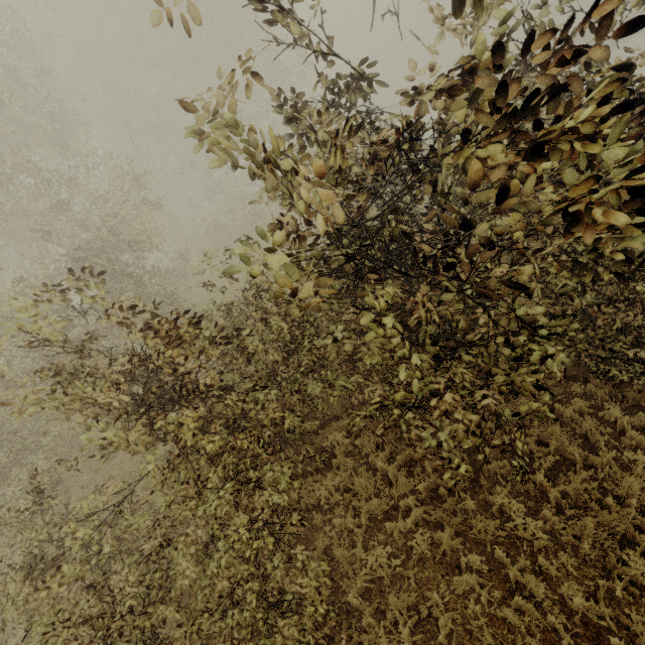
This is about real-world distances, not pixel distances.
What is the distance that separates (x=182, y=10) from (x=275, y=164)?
79.2 ft

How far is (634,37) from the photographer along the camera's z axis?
25891mm

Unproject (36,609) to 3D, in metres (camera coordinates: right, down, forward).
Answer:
(-3.72, 3.73, 4.20)

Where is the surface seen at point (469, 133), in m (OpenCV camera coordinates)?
(0.90, -1.17, 1.99)

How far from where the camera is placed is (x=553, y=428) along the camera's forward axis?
5.72 metres

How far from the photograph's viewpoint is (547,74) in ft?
6.11

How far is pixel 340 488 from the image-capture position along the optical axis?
6.91 metres

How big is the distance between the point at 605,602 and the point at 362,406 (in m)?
5.02

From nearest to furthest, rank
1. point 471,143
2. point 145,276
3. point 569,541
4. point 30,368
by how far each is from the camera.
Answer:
1. point 471,143
2. point 569,541
3. point 30,368
4. point 145,276

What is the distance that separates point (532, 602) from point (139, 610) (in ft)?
16.7

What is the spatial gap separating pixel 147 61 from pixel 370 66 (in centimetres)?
2173

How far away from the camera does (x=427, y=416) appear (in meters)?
5.63

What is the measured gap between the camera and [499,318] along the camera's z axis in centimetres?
358

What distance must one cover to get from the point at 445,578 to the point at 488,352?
4.21m

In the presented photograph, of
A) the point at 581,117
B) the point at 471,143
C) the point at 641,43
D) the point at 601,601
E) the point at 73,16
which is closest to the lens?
the point at 581,117

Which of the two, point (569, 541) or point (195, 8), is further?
point (569, 541)

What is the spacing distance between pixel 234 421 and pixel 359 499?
3.10 meters

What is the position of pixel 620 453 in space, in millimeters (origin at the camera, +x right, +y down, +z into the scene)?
(5068, 2221, 5488)

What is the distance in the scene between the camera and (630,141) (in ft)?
6.64

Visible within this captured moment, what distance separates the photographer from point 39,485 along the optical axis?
16.0ft

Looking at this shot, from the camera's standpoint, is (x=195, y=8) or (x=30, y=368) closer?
(x=195, y=8)

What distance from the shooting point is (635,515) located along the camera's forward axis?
4727 mm

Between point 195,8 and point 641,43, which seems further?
point 641,43
